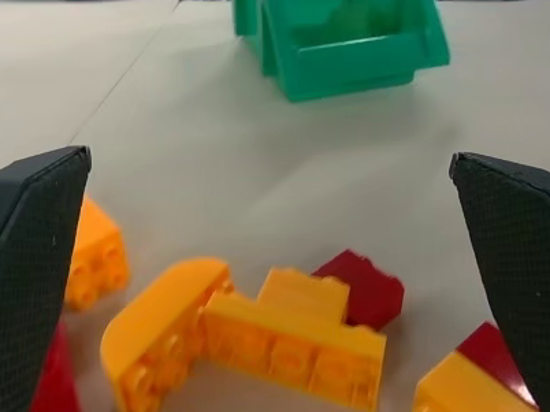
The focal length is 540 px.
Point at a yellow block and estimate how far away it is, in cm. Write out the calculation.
Pixel: (320, 357)
Edge pixels: (204, 319), (379, 374)
Span in the image = sqrt((379 - 204)^2 + (374 - 319)^2) = 183 px
True span ≈ 6.7 cm
Depth = focal length * true span / span in the image = 540 * 6.7 / 183 = 19.8 cm
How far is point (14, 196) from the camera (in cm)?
7.1
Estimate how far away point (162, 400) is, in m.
0.21
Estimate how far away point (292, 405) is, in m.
0.20
